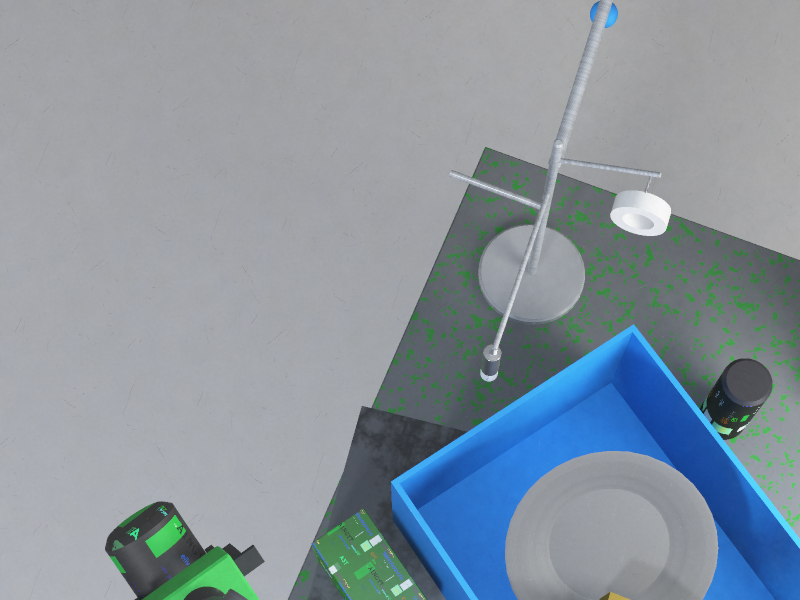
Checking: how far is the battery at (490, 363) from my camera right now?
1.44 meters
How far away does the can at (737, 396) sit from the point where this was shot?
1.48 meters
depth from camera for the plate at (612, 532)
1.40 meters
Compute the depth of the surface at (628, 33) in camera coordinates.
2.62 meters
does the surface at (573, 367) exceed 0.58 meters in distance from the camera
yep
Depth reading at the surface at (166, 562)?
1.25 meters
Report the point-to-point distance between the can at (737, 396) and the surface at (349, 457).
0.43 meters
